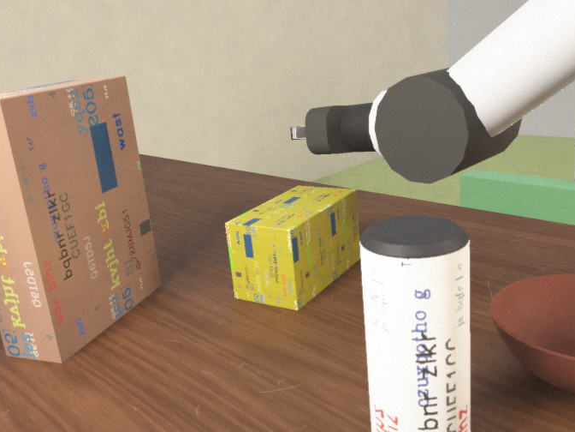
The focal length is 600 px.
> Who's farther from the camera here, the box at (293,245) or the surface at (435,261)?
The box at (293,245).
> How far away does the surface at (255,235) sit from the point where this was shot (centimetres)?
~51.9 centimetres.
> Give the depth of the surface at (23,193) relative to the camera. Measure in centimetres.
~43.0 centimetres.
> Give me the depth of the surface at (384,108). Measure in centimetres.
~58.0 centimetres.
> Say which is nearer to the lens: the surface at (342,321) or the surface at (458,378).
The surface at (458,378).
> what is distance between the box at (293,245) and the surface at (435,261)
Measure in centimetres.
~23.9 centimetres.
> Give me the depth of the surface at (555,45). Measure in centimetres.
~47.5 centimetres.
